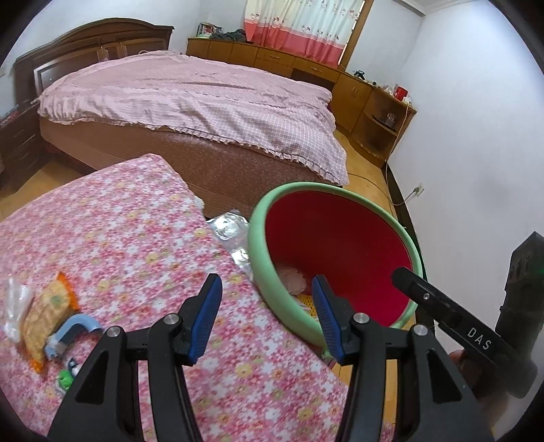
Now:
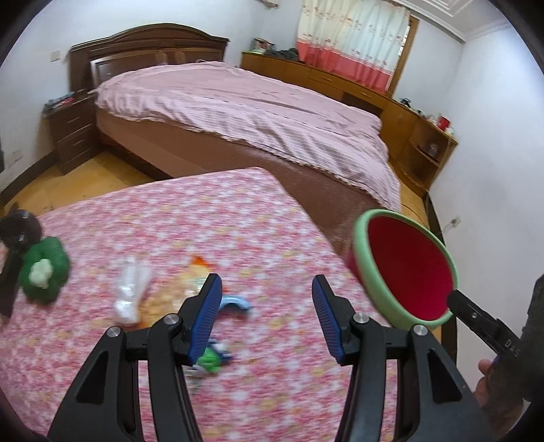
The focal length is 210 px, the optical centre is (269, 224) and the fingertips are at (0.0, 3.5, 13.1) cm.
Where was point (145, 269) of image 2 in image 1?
[22, 289]
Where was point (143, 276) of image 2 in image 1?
[21, 296]
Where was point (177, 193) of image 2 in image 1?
[63, 200]
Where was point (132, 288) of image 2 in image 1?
[12, 309]
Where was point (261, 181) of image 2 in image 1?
[147, 169]
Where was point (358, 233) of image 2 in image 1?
[256, 217]
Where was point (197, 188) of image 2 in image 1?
[80, 191]
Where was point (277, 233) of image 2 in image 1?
[147, 231]
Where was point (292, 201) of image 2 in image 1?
[178, 188]
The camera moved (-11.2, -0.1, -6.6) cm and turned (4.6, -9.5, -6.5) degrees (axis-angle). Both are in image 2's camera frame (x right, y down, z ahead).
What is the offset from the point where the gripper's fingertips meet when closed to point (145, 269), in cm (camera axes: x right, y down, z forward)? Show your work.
Same point in image 1: (22, 289)
Lens distortion: too large to triangulate
Depth by eye ≈ 18.9 cm
Right of the camera ≈ -13.1 cm
Down from the camera ≈ 4.7 cm
From the fingertips = (right, down, depth) - fingertips = (-13.1, 4.7, 18.9) - (0.0, 3.5, 13.1) = (-13.1, 1.2, 5.8) cm
Would closing now pinch that exact spot? no
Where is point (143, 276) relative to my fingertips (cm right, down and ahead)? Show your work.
Same point in image 1: (21, 296)
Lens distortion: too large to triangulate
Depth by eye ≈ 18.1 cm
Right of the camera ≈ -12.9 cm
Down from the camera ≈ 5.2 cm
From the fingertips = (right, down, depth) - fingertips = (-12.9, 5.2, 18.1) - (0.0, 3.5, 13.1) = (-12.9, 1.7, 5.0) cm
Would closing now pinch that exact spot? no
